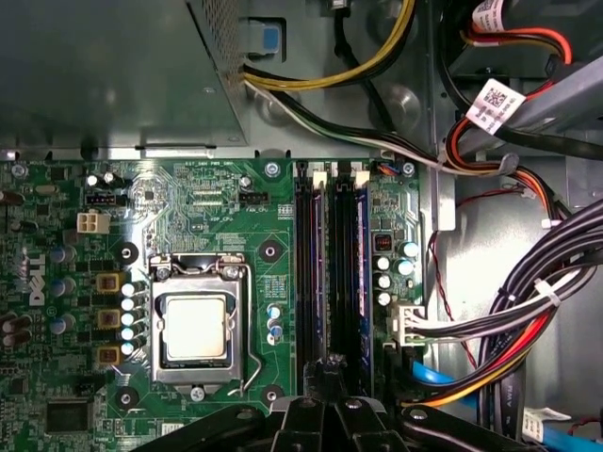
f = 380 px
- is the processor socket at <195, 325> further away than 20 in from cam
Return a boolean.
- false
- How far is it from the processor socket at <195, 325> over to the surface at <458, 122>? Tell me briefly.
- Best guess: 6 in.
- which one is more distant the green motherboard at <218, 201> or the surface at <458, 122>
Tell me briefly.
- The green motherboard at <218, 201>.
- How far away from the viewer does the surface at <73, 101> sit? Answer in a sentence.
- It's about 6 in away.
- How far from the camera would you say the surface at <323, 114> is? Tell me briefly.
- Roughly 8 in from the viewpoint.
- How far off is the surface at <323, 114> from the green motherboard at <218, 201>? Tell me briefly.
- 3 in or so.
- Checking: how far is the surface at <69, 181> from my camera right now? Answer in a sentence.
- I'd estimate 8 in.
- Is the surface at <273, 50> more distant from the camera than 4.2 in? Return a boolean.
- true
